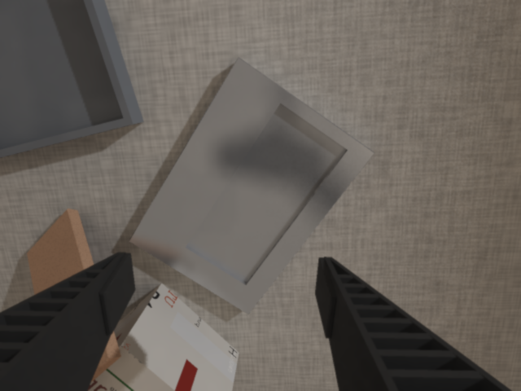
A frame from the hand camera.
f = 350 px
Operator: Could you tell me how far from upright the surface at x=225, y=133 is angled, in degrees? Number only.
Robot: 90
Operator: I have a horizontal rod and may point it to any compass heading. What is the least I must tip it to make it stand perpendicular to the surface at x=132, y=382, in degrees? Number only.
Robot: 90
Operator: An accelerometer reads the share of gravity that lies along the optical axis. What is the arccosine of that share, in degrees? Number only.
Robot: 17
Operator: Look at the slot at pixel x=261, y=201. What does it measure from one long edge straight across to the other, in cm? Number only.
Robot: 5.0
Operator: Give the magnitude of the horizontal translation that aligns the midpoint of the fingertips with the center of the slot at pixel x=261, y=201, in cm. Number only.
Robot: 0.8
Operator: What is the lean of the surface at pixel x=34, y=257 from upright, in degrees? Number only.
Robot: 50
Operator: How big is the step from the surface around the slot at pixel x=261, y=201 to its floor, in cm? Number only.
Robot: 0.4
